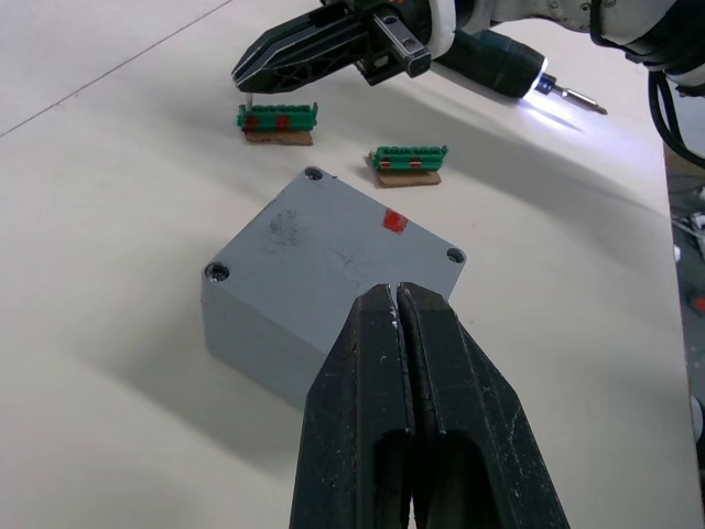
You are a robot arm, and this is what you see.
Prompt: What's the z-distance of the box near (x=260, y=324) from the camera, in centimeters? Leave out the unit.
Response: 13.2

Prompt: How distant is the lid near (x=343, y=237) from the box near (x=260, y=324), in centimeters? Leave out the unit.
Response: 4.3

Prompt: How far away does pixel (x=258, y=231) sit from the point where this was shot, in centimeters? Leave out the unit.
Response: 14.4

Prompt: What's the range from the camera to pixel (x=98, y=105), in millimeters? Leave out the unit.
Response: 232

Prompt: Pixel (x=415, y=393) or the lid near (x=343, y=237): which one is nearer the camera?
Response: pixel (x=415, y=393)

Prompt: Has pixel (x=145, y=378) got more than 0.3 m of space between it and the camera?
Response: No.

